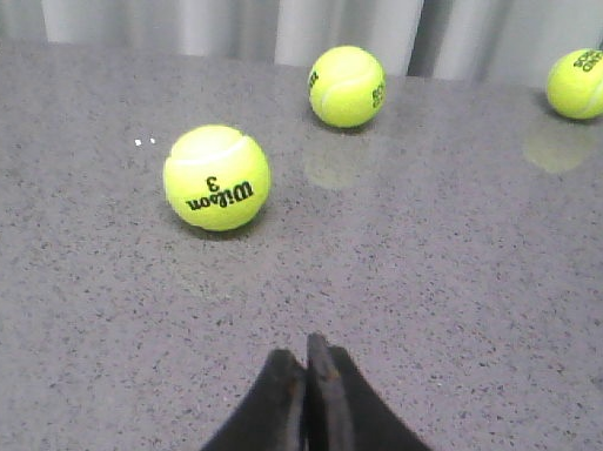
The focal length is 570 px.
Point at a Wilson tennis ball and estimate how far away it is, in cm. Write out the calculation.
Pixel: (583, 85)
Edge pixels: (584, 49), (584, 119)
Size in the image = 119 - 49 = 70 px
Real size ≈ 6.5 cm
Depth = focal length × real size / size in the image = 570 × 6.5 / 70 = 52.9 cm
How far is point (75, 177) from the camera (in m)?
0.43
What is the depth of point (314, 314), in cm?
34.7
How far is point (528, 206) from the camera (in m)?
0.46
